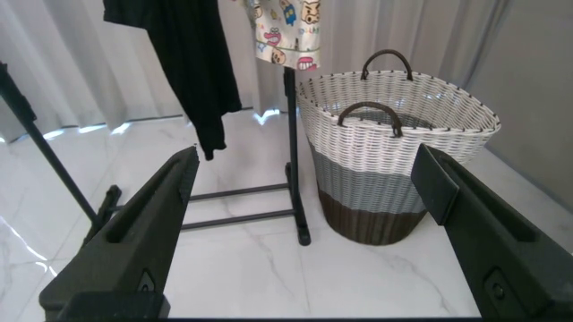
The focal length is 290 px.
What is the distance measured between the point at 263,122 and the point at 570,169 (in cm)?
127.7

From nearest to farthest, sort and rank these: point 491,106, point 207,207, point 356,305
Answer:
point 356,305 → point 207,207 → point 491,106

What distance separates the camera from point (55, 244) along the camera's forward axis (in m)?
0.982

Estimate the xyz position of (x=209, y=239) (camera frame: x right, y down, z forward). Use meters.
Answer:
(-0.261, 0.272, 0.985)

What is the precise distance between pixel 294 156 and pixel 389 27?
908mm

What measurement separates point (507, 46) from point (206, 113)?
50.83 inches

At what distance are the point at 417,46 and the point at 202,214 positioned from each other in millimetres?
1328

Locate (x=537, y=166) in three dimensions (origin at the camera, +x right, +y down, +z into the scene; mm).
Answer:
(979, 28, 1106)

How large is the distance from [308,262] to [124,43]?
128.5 cm

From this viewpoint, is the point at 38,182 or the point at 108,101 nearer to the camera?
the point at 38,182

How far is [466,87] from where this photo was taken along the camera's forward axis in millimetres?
1478

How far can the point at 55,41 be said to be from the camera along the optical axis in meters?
1.299

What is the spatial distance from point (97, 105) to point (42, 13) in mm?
428

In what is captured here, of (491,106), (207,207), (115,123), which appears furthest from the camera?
(115,123)

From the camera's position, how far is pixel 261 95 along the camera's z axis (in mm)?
1527

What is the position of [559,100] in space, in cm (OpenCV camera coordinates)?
(98.5, -21.2, 102.6)

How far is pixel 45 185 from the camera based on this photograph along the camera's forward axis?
1.217 metres

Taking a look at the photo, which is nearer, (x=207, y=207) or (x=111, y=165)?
(x=207, y=207)

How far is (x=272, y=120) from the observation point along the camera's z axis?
5.185 ft

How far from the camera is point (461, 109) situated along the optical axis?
78.3 cm

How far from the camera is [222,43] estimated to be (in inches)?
28.13

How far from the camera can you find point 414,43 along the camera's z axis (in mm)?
1465

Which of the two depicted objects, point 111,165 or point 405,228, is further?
point 111,165
